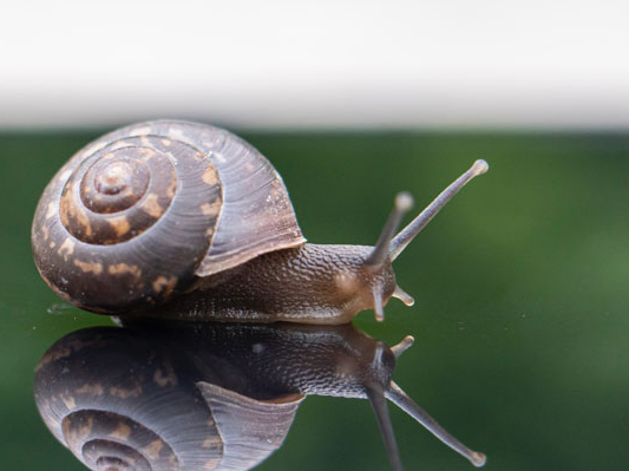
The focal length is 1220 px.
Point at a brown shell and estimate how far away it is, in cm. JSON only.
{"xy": [156, 215], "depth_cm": 9.8}
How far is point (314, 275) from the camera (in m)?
0.10
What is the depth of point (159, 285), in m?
0.10
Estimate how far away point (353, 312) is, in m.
0.10
